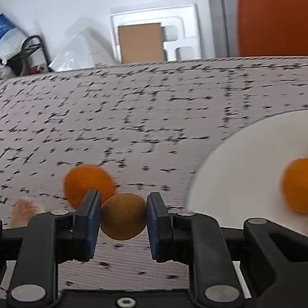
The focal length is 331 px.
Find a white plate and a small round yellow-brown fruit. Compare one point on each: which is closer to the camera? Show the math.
White plate: pixel (240, 163), depth ≈ 23.9 cm
Small round yellow-brown fruit: pixel (123, 216), depth ≈ 12.5 cm
Depths: 12.5 < 23.9
Closer: small round yellow-brown fruit
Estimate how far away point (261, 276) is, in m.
0.07
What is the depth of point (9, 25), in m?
1.94
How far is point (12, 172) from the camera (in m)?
0.33
